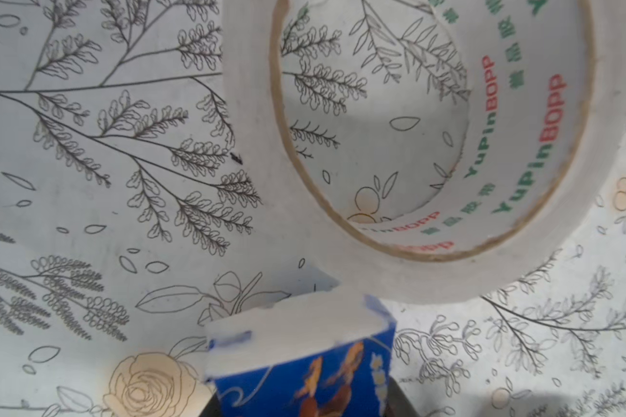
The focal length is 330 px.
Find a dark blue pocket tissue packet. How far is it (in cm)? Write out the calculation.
Pixel: (300, 367)
Edges: (216, 390), (387, 390)
Apparent size = 387 − 216 = 171 px
Real size ≈ 3.8 cm
Distance = focal length × real size / apparent size = 330 × 3.8 / 171 = 7.3 cm
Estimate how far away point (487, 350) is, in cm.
13.4
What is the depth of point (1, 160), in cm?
9.5
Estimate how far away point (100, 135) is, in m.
0.100
